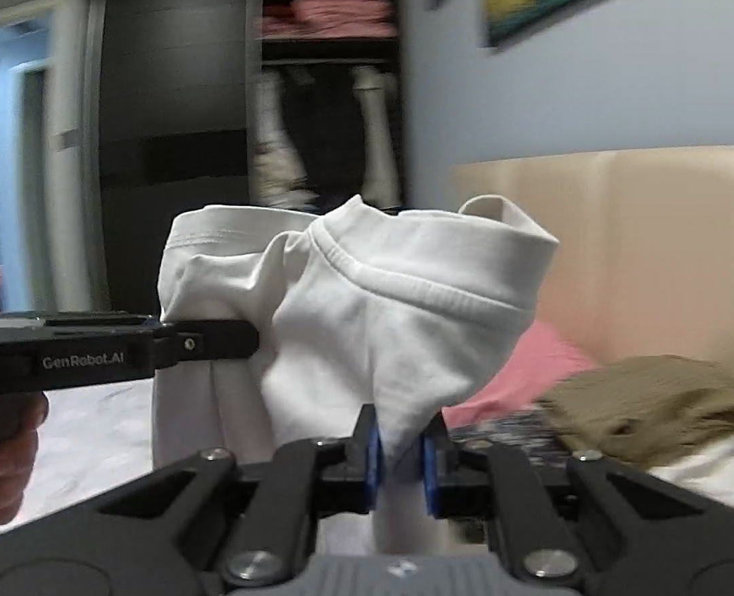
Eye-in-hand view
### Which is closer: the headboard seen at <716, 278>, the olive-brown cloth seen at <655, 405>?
The olive-brown cloth.

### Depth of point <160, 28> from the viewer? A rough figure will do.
Approximately 2.6 metres.

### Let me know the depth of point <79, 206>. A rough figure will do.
Approximately 2.6 metres.

